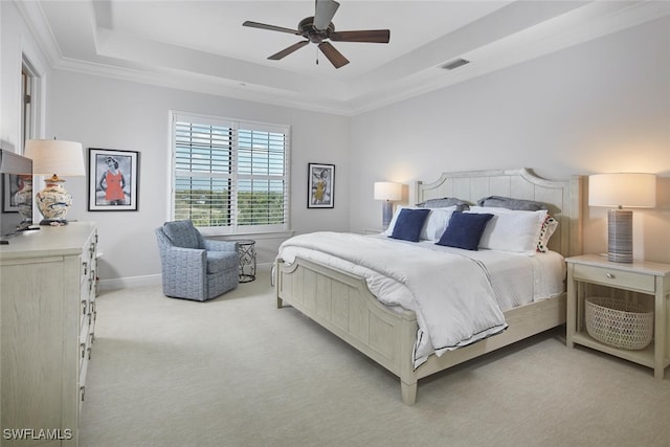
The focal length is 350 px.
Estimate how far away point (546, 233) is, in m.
3.33
